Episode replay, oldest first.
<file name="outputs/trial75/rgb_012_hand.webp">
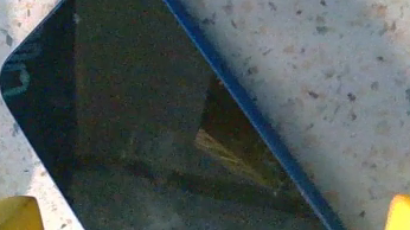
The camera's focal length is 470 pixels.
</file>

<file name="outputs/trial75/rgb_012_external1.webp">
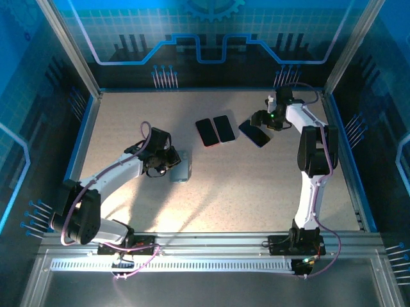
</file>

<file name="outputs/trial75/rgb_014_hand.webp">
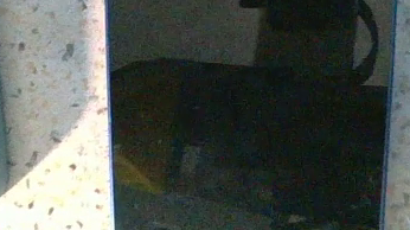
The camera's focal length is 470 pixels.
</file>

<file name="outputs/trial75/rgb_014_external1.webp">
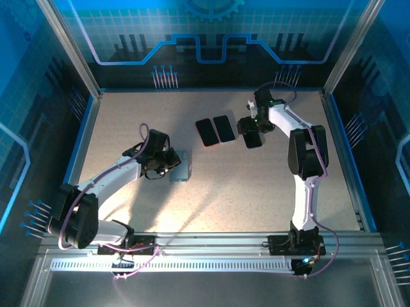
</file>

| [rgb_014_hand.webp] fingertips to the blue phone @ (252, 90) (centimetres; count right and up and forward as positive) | 1.0, 1.0, 3.3 |
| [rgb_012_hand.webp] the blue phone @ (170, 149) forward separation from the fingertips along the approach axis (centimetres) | 4.0 |
